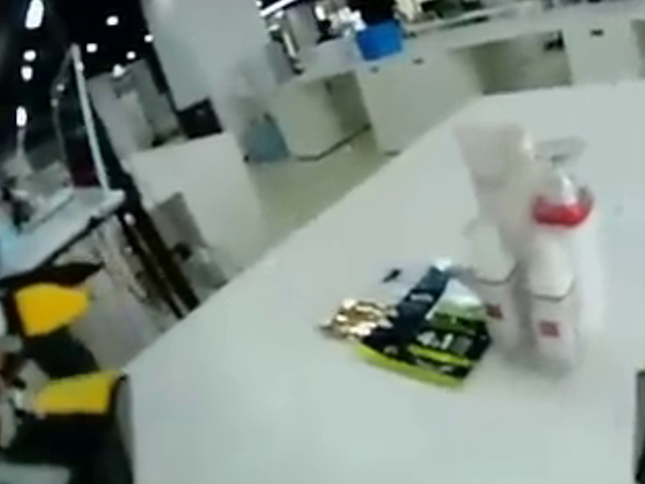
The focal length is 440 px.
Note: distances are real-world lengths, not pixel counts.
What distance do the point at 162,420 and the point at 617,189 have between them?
59.7 centimetres

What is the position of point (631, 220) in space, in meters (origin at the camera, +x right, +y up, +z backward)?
(0.335, 0.015, -0.386)

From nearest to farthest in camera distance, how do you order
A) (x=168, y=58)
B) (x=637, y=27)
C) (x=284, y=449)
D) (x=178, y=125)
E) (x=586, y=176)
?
(x=284, y=449) < (x=586, y=176) < (x=637, y=27) < (x=168, y=58) < (x=178, y=125)

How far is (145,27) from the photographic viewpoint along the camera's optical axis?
4420mm

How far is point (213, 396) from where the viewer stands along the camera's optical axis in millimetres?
431

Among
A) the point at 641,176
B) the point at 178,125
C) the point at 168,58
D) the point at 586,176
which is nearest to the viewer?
the point at 641,176

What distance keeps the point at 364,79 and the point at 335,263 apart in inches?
104.34

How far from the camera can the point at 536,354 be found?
0.305 m

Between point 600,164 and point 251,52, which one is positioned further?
point 251,52

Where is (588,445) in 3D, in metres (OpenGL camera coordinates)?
(0.166, -0.142, -0.223)

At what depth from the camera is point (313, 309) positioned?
50.9 centimetres

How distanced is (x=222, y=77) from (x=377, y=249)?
414.8cm

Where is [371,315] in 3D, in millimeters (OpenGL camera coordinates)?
(50, -78, -453)

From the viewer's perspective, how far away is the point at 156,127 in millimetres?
4803

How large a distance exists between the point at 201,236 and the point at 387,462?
188.6 centimetres

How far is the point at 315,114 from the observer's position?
12.191 ft

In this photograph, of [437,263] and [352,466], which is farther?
[437,263]

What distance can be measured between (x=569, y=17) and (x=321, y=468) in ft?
8.632

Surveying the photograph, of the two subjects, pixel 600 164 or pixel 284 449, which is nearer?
pixel 284 449

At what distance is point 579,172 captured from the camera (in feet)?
1.701

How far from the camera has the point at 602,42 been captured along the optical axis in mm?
1652

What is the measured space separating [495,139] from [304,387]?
0.277m

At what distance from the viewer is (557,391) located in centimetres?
27.3
